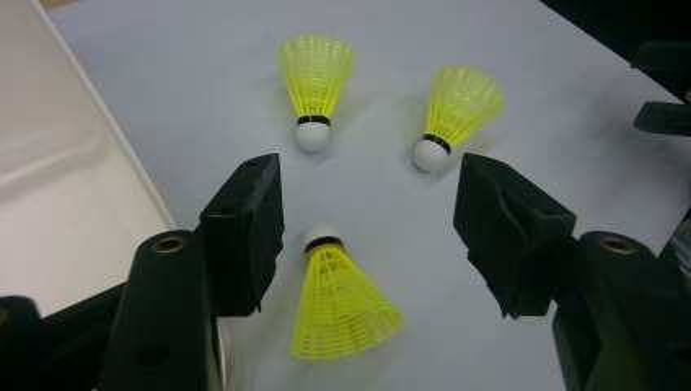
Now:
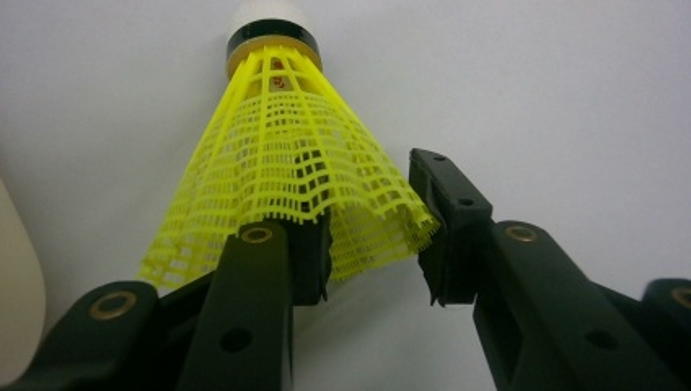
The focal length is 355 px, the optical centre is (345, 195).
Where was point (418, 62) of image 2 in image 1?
[387, 231]
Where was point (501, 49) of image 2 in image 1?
[428, 217]
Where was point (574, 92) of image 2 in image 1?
hidden
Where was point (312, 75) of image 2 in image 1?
[343, 258]
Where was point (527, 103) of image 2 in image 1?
[446, 243]
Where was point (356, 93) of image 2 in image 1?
[360, 252]
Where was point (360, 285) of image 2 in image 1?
[375, 349]
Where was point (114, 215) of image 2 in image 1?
[260, 328]
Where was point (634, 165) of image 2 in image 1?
hidden
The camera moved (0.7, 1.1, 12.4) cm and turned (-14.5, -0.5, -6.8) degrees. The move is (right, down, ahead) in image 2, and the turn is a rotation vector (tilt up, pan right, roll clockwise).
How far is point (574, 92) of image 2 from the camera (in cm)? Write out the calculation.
In image 1: hidden, so can't triangulate
Depth by eye ~ 14.2 cm
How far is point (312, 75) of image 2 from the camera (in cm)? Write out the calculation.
In image 1: (343, 258)
Lens distortion: small
Without the rotation = (343, 258) rotated by (14.5, 0.5, 6.8) degrees = (344, 167)
Disparity in y = 167 - 75 = 92 px
Pixels from centre = 167 - 195 = -28 px
Depth = (focal length * move down - pixels from centre * move ahead) / disparity = (355 * 1.1 - (-28) * 12.4) / 92 = (390.5 - (-347.2)) / 92 = 737.7 / 92 = 8.0 cm
